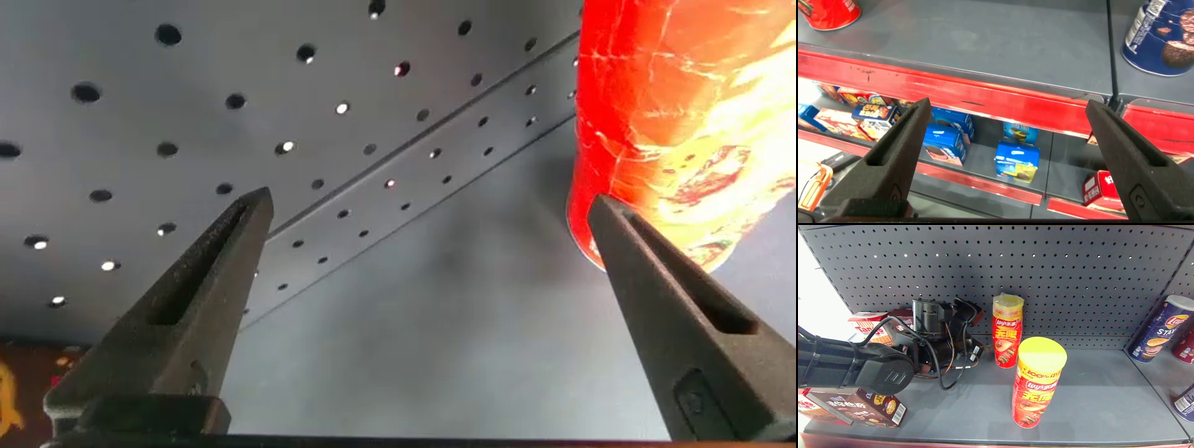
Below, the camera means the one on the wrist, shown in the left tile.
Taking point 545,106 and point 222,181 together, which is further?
point 545,106

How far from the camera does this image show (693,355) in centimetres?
7.9

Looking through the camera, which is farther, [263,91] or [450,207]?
[450,207]

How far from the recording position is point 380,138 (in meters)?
0.16

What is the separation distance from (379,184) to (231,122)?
73mm

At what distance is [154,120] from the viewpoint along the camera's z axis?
11.1 centimetres

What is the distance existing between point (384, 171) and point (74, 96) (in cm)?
10.8

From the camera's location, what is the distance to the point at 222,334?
0.301 feet

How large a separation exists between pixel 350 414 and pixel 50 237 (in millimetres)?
130

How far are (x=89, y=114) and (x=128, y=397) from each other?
0.08 m

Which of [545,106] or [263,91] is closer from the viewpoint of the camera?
[263,91]

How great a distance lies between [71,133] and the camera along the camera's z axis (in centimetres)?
10.3

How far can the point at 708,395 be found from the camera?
0.07 m

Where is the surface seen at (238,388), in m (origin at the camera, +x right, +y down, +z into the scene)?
(-0.080, 0.079, 0.201)

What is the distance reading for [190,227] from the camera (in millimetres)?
148

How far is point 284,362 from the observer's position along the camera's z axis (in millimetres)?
199

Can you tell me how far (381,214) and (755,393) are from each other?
0.15 meters

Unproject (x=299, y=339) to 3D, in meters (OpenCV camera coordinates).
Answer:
(-0.050, 0.055, 0.203)

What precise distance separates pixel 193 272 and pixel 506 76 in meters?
0.14

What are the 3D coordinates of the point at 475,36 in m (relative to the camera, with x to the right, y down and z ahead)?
(0.028, -0.069, 0.144)

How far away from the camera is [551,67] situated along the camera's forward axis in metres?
0.18
